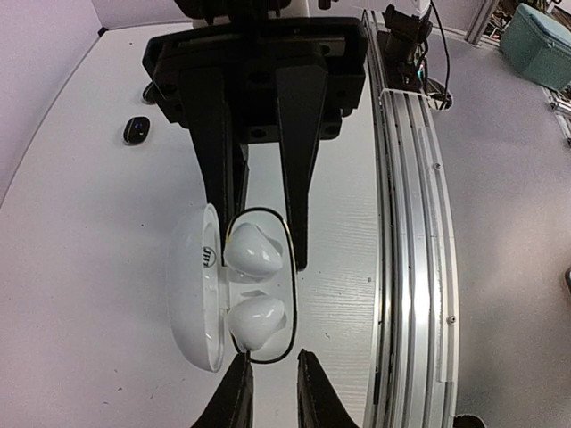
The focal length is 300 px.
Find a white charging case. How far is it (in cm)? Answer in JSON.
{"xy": [202, 287], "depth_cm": 8.3}
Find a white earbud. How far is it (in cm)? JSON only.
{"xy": [254, 320], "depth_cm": 8.5}
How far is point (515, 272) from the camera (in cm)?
37.6
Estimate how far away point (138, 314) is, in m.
0.369
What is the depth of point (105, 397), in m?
0.316
